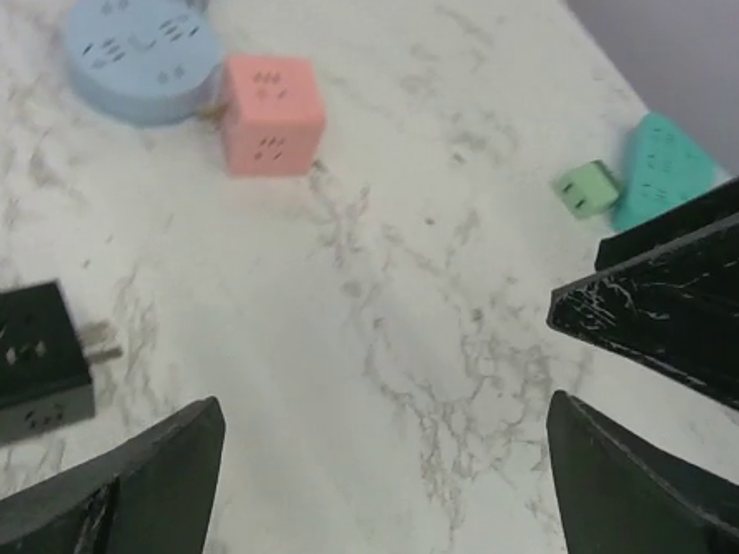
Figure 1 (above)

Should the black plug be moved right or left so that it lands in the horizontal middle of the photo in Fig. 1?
Right.

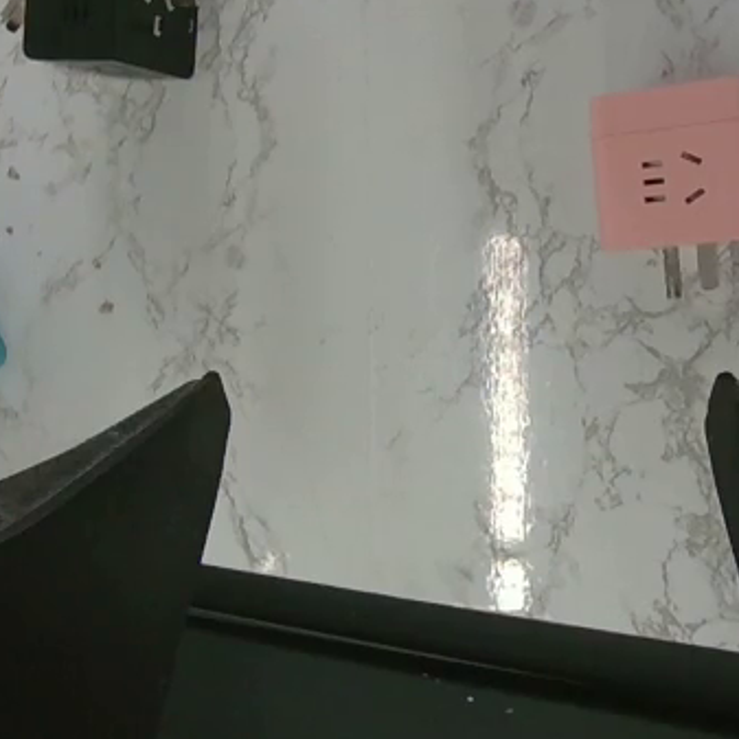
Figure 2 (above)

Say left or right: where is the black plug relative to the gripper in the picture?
Left.

